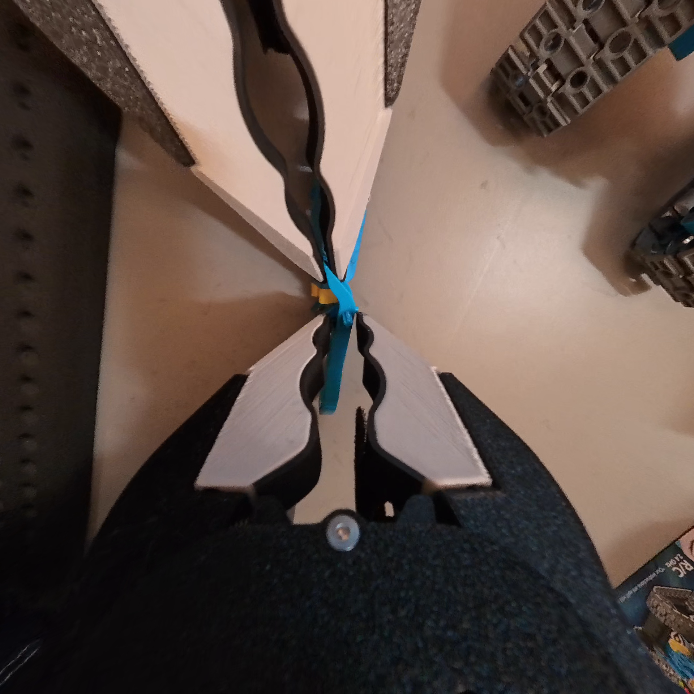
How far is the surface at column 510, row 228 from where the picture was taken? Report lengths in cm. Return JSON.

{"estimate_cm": 16.4}

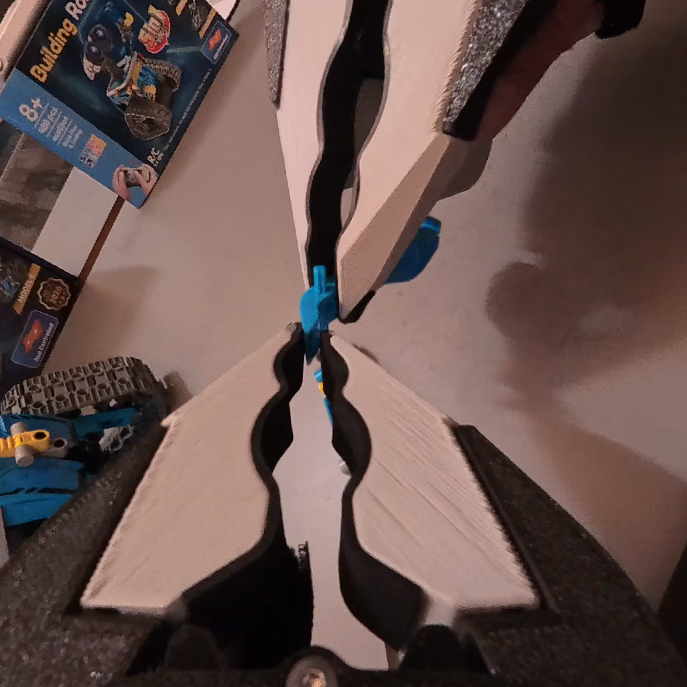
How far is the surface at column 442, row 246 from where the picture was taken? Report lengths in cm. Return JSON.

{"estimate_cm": 24.9}

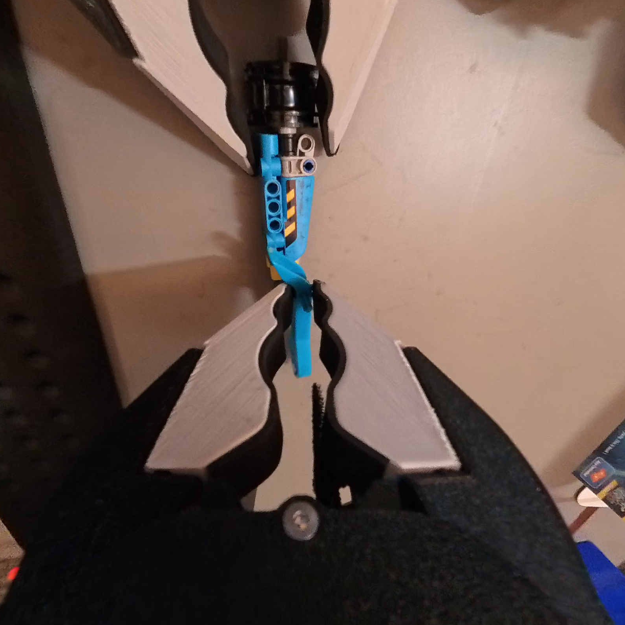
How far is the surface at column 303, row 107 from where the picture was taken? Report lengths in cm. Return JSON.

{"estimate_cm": 12.6}

